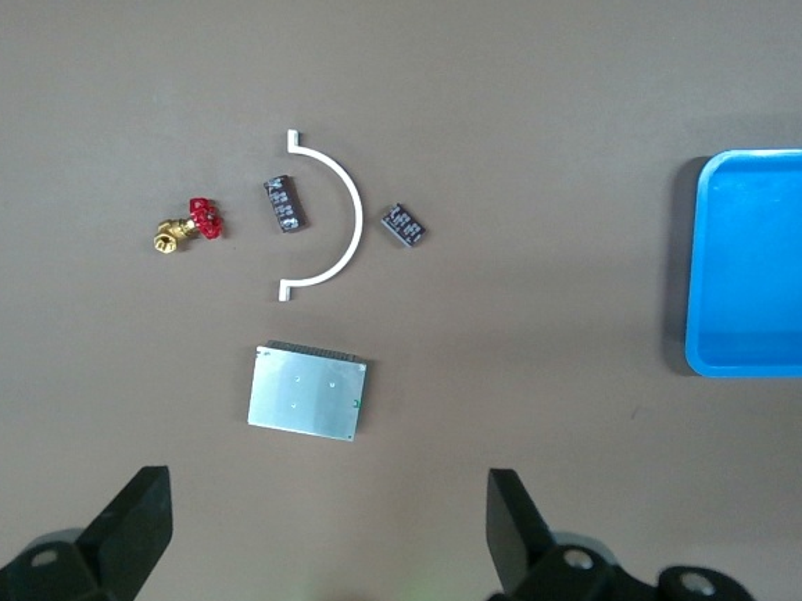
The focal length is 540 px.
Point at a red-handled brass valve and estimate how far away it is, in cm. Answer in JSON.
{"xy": [206, 219], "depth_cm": 60.7}
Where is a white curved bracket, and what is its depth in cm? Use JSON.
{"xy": [294, 149], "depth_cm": 61.6}
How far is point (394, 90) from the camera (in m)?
0.62
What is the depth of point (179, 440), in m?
0.69
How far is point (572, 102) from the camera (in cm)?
61.9
